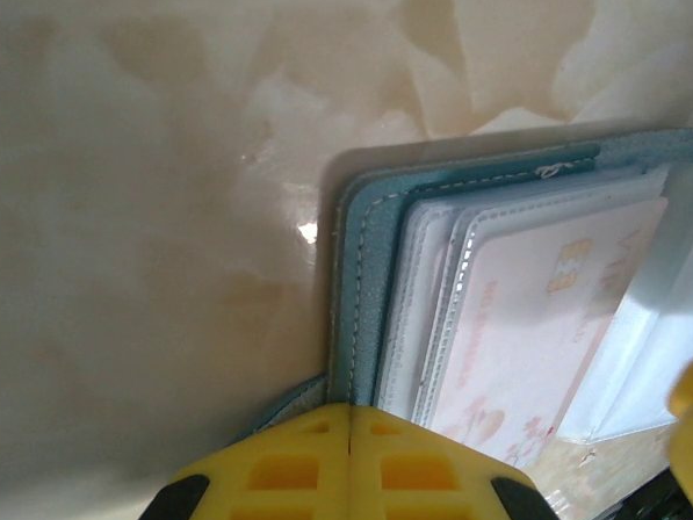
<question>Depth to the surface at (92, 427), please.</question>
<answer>Roughly 6.9 cm.</answer>
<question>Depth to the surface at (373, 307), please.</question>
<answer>Roughly 7.8 cm.</answer>
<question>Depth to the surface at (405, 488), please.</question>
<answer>Roughly 7.2 cm.</answer>
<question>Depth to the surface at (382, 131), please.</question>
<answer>Roughly 6.8 cm.</answer>
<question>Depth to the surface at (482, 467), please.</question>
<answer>Roughly 6.6 cm.</answer>
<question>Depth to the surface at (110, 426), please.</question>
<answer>Roughly 7.1 cm.</answer>
